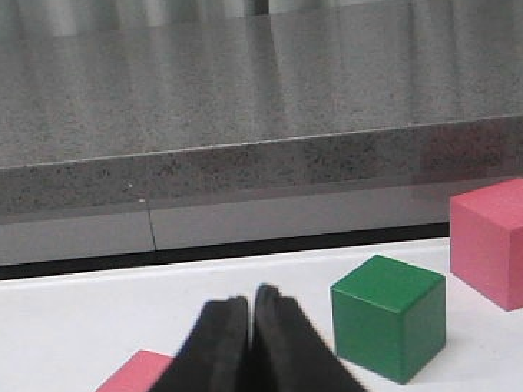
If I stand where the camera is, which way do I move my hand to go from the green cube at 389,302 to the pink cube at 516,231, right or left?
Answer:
Right.
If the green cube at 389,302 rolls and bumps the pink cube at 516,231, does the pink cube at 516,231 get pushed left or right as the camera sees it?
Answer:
Right.
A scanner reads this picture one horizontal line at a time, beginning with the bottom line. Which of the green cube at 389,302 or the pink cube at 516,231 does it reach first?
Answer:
The green cube.
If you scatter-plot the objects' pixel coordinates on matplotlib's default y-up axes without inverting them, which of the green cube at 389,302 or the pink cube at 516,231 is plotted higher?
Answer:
The green cube.
